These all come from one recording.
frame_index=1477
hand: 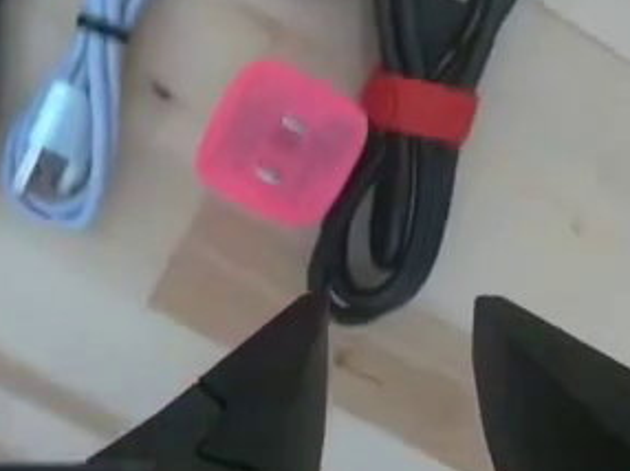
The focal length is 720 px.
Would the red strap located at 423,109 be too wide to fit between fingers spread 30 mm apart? no
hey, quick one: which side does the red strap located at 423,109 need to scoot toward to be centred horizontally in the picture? left
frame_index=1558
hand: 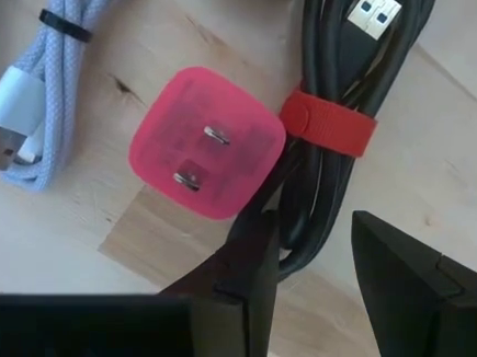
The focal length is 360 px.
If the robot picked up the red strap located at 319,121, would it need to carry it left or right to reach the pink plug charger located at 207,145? left
